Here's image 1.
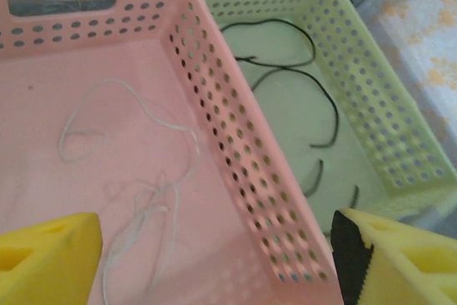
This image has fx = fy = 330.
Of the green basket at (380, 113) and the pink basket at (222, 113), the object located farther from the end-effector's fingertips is the green basket.
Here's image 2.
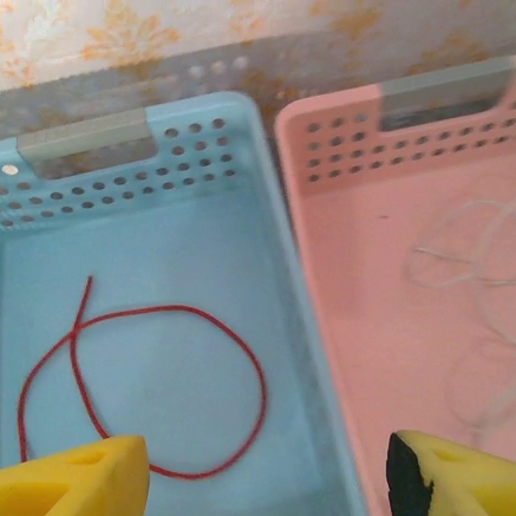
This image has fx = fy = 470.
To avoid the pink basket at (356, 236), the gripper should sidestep left.
